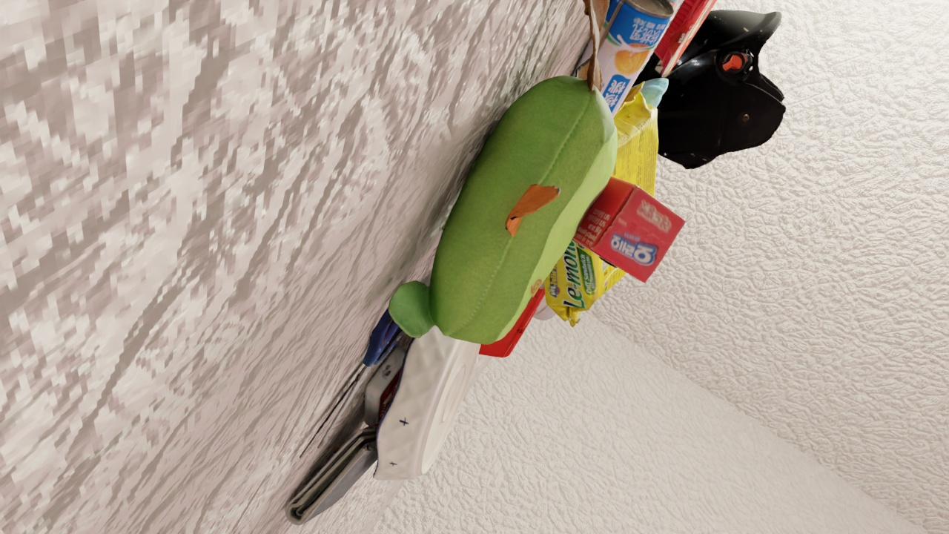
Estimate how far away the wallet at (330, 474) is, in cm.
67.2
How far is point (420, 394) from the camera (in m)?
0.666
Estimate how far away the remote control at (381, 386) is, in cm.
68.4
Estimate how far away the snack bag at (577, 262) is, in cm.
76.3
